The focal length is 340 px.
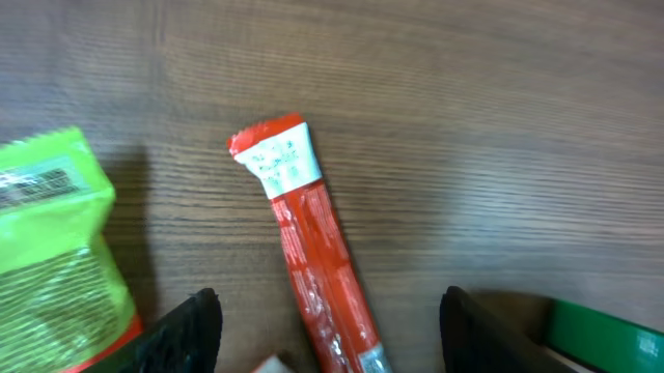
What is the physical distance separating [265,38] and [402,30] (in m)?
0.07

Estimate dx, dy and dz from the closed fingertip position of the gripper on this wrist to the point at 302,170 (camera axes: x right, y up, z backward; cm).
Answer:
(-1.2, 4.1, -4.7)

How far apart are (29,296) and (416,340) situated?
0.16 meters

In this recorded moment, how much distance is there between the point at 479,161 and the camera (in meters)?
0.18

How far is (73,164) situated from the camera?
11.1cm

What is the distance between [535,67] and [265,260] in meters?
0.19

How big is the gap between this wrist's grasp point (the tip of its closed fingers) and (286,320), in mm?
68

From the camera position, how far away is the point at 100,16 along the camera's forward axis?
13.8cm

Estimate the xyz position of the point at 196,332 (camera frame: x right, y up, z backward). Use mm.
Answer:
(-32, -34, -79)

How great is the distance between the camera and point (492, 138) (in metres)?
0.19

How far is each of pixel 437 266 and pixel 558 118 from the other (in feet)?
0.39

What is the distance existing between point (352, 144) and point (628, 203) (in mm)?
189

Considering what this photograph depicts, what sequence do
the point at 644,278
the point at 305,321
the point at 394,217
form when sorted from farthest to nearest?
the point at 644,278 > the point at 394,217 > the point at 305,321

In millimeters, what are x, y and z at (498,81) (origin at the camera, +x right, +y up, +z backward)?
(93, 60, -189)

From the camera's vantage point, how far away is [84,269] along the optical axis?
0.11 m

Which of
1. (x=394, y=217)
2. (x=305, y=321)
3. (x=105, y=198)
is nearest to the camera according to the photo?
(x=105, y=198)

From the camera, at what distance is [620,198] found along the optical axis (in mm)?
212

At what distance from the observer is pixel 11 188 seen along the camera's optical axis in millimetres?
106

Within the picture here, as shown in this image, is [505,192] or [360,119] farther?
[505,192]

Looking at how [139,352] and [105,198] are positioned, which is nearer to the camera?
[139,352]

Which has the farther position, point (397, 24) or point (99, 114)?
point (397, 24)

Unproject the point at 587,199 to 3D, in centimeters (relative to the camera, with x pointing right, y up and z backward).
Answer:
(15.6, -0.7, -20.4)

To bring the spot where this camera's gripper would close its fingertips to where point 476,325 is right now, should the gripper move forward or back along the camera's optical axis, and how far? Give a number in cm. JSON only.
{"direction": "back", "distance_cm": 2.3}

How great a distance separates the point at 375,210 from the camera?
167 mm

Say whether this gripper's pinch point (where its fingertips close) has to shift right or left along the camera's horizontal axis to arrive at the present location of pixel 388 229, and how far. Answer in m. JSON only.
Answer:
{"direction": "right", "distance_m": 0.029}

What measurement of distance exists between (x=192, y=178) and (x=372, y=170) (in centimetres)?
8.4

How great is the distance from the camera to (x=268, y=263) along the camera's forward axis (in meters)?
0.15
